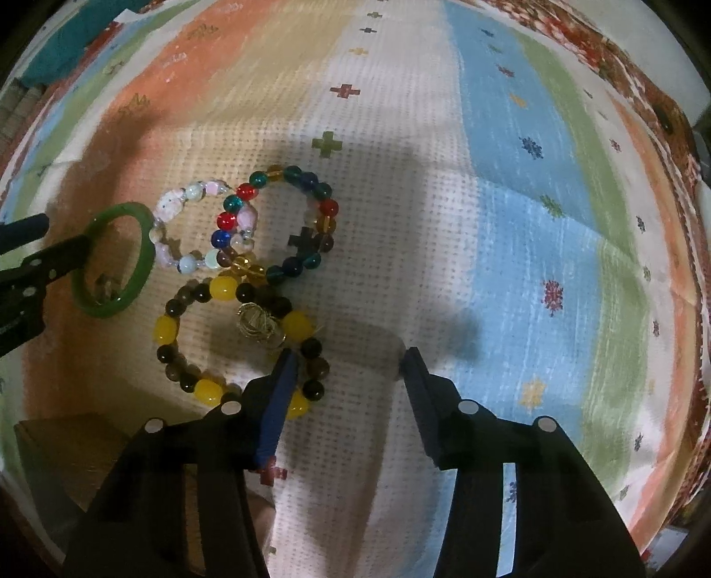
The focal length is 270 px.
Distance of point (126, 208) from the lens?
about 12.1 cm
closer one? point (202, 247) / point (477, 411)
point (477, 411)
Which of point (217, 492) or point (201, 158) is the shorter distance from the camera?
point (217, 492)
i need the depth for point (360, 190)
about 13.2 cm
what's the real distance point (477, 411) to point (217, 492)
about 7.4 cm
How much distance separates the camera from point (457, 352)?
about 12.1 cm
